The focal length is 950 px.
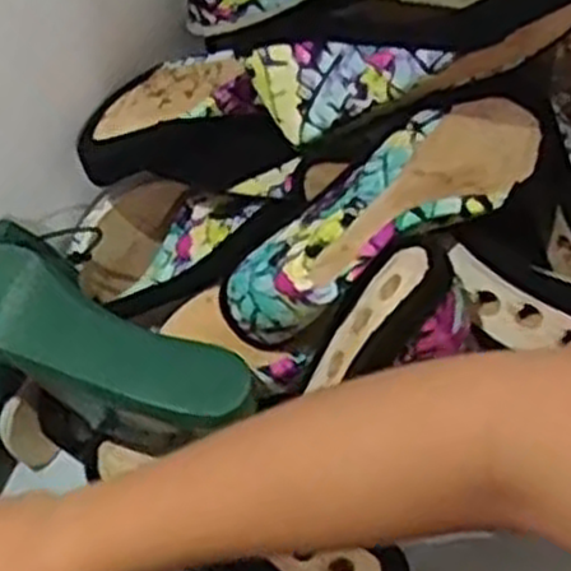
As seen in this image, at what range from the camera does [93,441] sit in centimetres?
63.4

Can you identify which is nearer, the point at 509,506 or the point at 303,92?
the point at 509,506

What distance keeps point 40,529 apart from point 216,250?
0.879 feet

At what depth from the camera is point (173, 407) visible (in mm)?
545

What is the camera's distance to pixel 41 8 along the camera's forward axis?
0.611 m

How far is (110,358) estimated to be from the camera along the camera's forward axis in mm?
555

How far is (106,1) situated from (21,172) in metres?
0.134

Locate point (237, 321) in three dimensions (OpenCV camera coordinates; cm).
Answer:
(-3.0, 2.2, 59.4)

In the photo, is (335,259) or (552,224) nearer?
(335,259)

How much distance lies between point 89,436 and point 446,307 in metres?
0.255

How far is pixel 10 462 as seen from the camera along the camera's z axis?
0.635 meters

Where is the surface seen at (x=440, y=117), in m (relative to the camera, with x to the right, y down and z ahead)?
(0.093, -0.101, 0.573)

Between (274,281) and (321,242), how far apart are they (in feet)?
0.115

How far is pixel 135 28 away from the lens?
681 millimetres

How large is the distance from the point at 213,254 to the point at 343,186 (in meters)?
0.120

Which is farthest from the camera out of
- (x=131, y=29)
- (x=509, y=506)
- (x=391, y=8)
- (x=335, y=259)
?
(x=131, y=29)

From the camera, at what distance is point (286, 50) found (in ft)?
1.924

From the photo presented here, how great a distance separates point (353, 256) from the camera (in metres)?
0.548

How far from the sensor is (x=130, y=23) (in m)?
0.676

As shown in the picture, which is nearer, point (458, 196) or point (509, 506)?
point (509, 506)

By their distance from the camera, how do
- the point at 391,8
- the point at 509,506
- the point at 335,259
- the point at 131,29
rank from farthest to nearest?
the point at 131,29, the point at 391,8, the point at 335,259, the point at 509,506

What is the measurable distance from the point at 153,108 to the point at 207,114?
4.0cm

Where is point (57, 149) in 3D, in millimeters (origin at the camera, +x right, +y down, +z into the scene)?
(-163, -97, 674)
